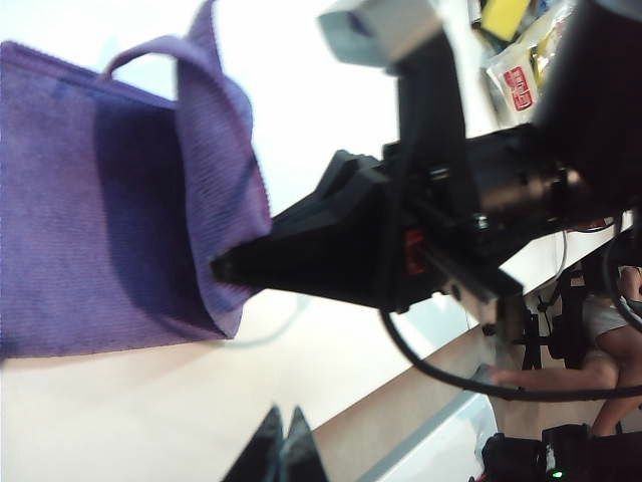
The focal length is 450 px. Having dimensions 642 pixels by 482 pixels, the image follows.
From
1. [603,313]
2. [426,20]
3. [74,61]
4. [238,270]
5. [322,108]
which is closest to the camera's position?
[426,20]

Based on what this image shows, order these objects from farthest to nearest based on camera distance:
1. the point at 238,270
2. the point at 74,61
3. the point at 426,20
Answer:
the point at 74,61 → the point at 238,270 → the point at 426,20

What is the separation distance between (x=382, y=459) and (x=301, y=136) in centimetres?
33.1

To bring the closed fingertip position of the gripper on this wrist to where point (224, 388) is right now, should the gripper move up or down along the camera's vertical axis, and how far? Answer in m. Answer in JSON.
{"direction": "down", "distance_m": 0.056}

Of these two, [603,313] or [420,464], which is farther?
[603,313]

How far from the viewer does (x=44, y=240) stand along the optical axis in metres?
0.214

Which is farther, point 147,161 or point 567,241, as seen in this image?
point 567,241

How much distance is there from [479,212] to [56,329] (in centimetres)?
19.5

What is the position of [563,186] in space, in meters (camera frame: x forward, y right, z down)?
(0.201, 0.102, -0.025)

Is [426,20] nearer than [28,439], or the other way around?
[426,20]

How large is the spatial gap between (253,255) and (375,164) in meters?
0.068

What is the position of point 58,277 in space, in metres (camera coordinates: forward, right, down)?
(0.214, -0.126, 0.016)

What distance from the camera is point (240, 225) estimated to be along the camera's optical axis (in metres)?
0.193

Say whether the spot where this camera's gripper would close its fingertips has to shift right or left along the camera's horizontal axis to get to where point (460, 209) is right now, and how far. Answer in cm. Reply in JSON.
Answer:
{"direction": "right", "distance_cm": 6.1}

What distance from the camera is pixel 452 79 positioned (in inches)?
6.41

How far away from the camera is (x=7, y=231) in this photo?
0.203 meters

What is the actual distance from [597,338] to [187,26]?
7.998ft

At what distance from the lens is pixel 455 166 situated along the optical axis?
18.1cm

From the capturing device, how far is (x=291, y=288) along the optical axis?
0.199m

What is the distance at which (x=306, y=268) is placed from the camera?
0.198m

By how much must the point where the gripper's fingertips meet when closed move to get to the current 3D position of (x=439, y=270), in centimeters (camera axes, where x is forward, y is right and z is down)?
(7.9, 5.1, -2.7)

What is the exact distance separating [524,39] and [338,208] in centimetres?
70.4

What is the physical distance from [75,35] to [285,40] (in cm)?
18.0

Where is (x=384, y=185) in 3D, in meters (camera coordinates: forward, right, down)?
(0.181, 0.022, -0.023)

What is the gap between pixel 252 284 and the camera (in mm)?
200

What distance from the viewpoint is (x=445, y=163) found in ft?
0.592

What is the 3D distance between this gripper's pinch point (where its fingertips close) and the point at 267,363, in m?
0.237
